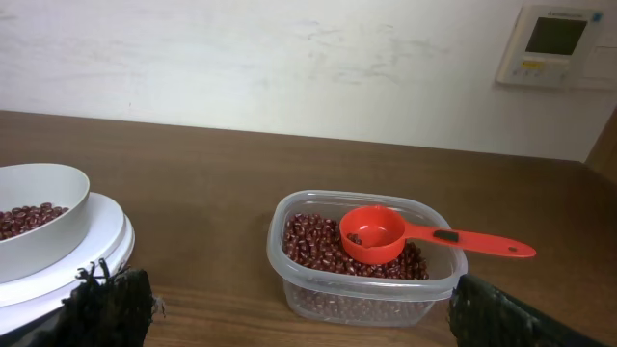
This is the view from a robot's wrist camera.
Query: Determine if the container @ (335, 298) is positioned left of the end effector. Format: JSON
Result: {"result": false}
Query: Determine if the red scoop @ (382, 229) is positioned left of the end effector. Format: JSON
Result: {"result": false}
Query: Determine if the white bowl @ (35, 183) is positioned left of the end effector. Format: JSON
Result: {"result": true}
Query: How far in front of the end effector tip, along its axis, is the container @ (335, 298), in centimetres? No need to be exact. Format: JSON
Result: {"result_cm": 11}
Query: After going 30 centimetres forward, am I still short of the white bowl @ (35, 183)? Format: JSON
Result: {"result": false}
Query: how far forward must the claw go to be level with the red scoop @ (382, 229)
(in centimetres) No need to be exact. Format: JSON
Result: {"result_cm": 18}
